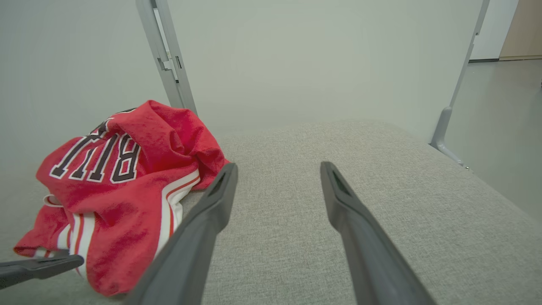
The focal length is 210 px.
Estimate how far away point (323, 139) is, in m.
0.391
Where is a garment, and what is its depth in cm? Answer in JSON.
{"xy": [119, 175], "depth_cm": 23.0}
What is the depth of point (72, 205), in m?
0.200
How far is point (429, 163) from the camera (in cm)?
31.6
